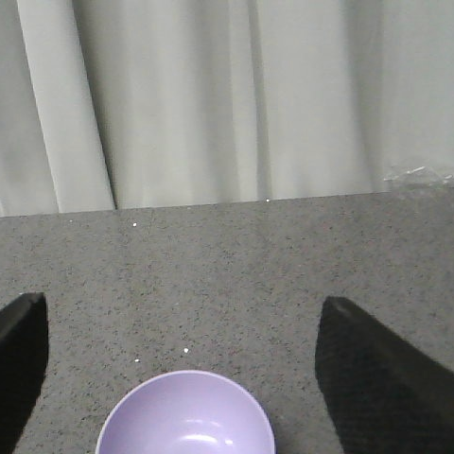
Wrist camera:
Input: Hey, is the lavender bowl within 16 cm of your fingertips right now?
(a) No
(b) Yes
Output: a
